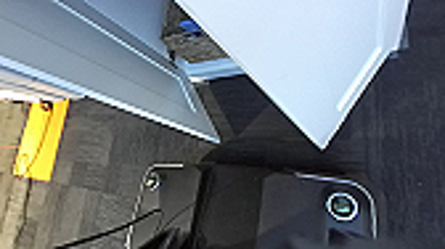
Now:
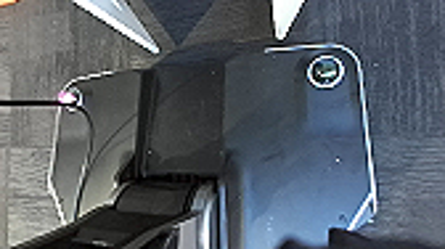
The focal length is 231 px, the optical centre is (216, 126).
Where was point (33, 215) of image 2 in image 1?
out of view
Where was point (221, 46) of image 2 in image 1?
[271, 141]
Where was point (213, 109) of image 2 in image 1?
[252, 211]
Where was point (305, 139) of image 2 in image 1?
out of view
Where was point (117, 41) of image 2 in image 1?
hidden
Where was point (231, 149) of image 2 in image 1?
out of view
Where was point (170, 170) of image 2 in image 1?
out of view
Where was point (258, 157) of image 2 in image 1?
out of view
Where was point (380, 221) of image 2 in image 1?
out of view
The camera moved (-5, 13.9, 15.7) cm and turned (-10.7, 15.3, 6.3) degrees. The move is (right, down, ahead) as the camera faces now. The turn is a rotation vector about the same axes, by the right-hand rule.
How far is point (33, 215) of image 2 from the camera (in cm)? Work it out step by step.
Match in image 1: out of view, so can't triangulate
Estimated depth ≈ 91.8 cm
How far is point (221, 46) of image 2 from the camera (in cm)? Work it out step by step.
Match in image 1: (271, 141)
Lens distortion: small
With the camera's turn undone = (271, 141) rotated by (10.7, -15.3, -6.3) degrees = (207, 95)
Shift in y = 95 − 46 = 49 px
Pixels from centre = 95 − 126 = -31 px
Depth = (focal length × move down − pixels from centre × move ahead) / shift = (231 × 13.9 − (-31) × 15.7) / 49 = (3210.9 − (-486.7)) / 49 = 3697.6 / 49 = 75.5 cm
